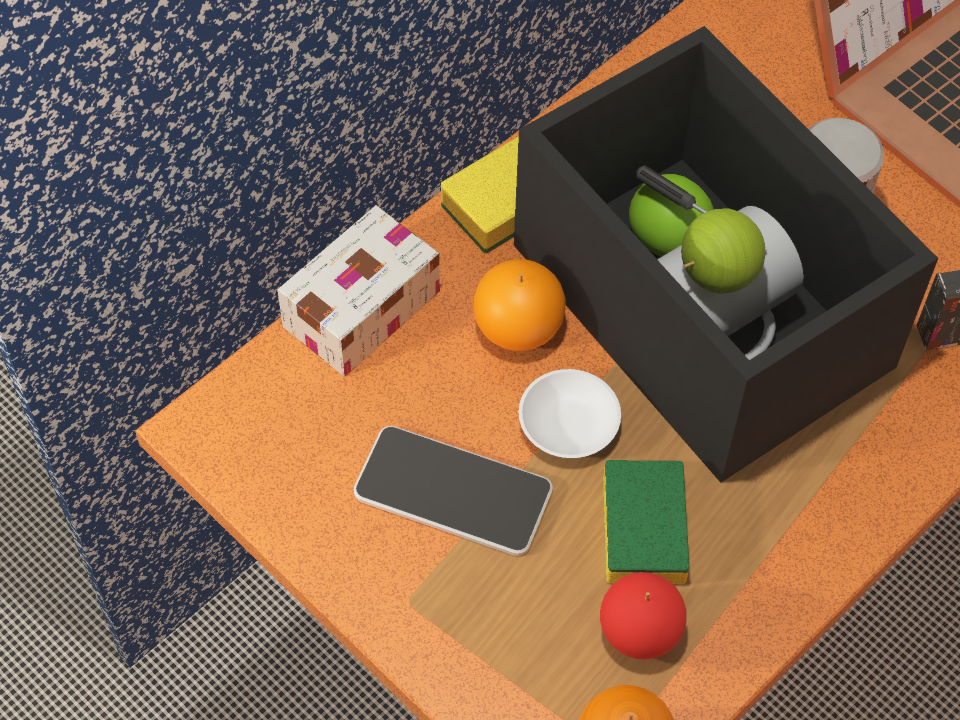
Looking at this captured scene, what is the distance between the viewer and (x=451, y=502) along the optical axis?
1578mm

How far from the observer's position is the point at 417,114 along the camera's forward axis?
2.05 meters

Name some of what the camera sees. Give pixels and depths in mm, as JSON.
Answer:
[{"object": "box", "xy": [359, 290], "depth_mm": 1624}, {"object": "bowl", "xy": [569, 413], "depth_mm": 1629}]

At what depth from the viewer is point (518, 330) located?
161.5 centimetres

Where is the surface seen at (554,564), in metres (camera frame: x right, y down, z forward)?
(0.062, 0.169, 1.558)

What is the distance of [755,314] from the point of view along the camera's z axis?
5.307 ft

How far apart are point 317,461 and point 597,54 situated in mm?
861

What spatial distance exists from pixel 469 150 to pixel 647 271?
721mm

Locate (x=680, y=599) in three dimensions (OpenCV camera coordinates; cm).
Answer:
(15.8, 18.9, 148.8)

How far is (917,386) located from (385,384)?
1.531 ft

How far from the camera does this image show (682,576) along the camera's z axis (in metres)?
1.53

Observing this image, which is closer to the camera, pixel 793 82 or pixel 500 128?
pixel 793 82

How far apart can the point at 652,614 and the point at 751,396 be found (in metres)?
0.19

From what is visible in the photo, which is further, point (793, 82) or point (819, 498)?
point (793, 82)

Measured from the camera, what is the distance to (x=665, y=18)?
73.69 inches

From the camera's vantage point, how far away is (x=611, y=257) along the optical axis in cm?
155.3

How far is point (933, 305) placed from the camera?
1633mm

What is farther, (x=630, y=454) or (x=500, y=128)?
(x=500, y=128)
